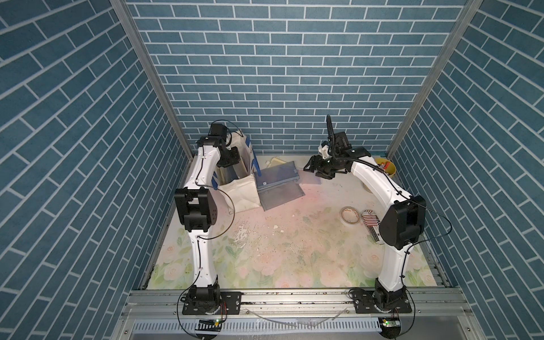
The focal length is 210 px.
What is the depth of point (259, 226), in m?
0.945
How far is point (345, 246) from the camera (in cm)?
89.3
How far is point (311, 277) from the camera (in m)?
0.812
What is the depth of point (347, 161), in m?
0.660
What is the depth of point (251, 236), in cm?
92.0
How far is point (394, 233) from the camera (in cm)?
52.0
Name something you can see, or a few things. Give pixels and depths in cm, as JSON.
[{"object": "aluminium front rail", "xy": [337, 304], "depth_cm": 76.8}]
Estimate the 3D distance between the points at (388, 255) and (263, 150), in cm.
86.4
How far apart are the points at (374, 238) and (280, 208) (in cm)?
43.7
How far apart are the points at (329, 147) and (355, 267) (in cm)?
49.5
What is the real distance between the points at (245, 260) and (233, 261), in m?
0.051
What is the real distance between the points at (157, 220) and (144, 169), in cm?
24.9
